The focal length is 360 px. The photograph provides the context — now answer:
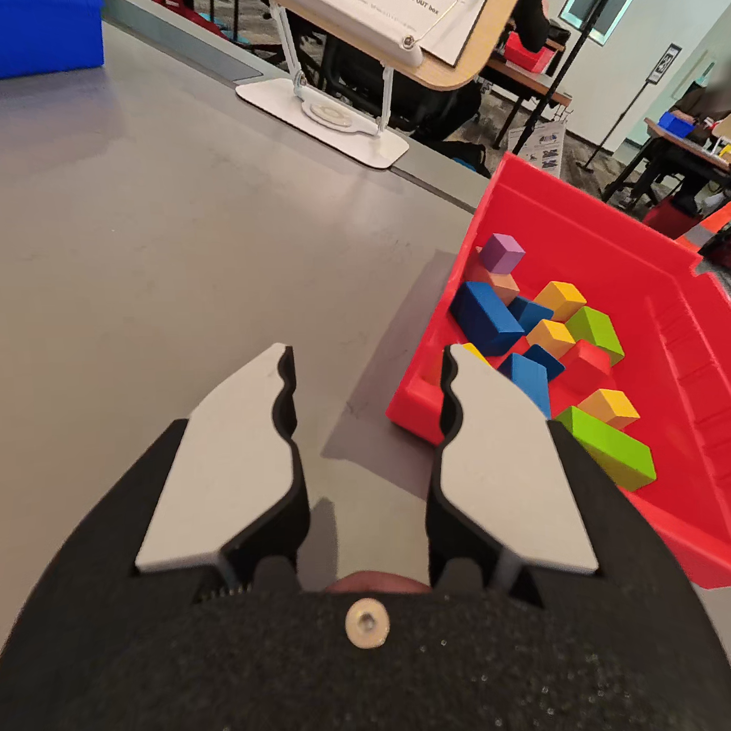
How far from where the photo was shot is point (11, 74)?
0.332 meters

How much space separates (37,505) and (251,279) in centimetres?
18.1

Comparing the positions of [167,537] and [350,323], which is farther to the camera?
[350,323]

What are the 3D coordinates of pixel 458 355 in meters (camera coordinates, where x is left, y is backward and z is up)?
(-0.030, -0.117, 0.003)

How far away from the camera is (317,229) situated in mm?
346

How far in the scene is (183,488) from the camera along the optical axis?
72 millimetres

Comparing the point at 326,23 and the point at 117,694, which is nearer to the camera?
the point at 117,694

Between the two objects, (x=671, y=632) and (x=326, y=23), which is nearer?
(x=671, y=632)

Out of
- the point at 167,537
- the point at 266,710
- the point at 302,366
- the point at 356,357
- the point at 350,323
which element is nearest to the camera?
the point at 266,710

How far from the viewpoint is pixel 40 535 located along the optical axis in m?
0.141

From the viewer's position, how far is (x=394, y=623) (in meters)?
0.049

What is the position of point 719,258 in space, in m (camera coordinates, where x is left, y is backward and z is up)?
(-3.540, -3.581, 1.069)

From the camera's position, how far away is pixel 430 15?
14.73 inches

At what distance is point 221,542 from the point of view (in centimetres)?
6.2

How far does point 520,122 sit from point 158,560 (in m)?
5.304

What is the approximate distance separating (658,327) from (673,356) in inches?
1.79

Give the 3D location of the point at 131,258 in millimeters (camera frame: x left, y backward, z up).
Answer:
(158, -247, 72)

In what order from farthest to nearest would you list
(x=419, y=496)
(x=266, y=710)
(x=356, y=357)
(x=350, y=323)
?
(x=350, y=323) → (x=356, y=357) → (x=419, y=496) → (x=266, y=710)

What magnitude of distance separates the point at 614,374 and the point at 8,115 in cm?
57.3

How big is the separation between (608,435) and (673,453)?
5.3cm

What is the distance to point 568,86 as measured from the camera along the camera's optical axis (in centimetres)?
467.7

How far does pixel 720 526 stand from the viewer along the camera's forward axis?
0.196 m

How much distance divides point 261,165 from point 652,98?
20.538 feet
